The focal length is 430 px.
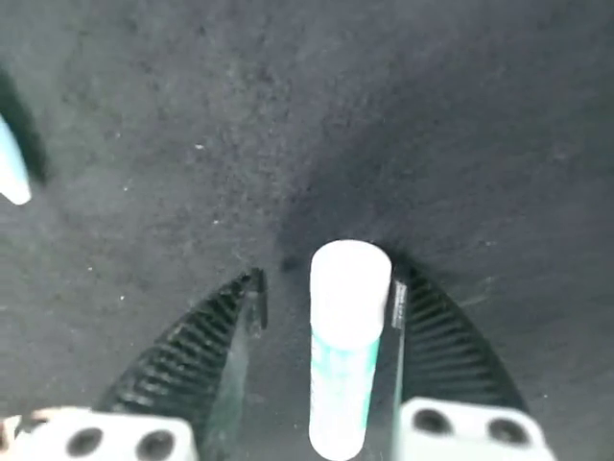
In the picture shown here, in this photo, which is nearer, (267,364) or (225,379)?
(225,379)

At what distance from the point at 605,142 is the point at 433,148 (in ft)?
0.11

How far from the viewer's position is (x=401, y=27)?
0.09 meters

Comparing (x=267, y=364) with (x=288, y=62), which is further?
(x=267, y=364)

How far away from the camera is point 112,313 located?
0.506ft

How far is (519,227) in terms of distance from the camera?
107 mm

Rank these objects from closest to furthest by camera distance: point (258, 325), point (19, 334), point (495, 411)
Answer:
point (495, 411)
point (258, 325)
point (19, 334)

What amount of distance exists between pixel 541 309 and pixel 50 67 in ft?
0.47

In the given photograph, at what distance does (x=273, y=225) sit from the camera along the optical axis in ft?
0.39

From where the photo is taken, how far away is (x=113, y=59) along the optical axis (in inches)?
3.91

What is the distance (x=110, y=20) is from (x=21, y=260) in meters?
0.09

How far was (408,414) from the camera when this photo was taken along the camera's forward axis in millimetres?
78

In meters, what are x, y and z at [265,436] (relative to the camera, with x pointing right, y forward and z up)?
(-0.016, 0.190, -0.091)

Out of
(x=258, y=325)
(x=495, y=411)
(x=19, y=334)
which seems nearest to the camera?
(x=495, y=411)

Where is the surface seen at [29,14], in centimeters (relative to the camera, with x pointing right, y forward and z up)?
(-6.0, 9.6, 4.7)

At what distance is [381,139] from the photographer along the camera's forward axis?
0.10 metres

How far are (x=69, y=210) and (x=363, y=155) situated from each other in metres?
0.09

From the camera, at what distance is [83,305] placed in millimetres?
154

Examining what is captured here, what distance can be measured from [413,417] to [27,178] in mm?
117

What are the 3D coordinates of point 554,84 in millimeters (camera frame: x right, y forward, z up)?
(50, 86, 28)

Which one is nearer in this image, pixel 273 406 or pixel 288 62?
pixel 288 62

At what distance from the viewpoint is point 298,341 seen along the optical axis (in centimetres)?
14.9

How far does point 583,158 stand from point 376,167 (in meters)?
0.04
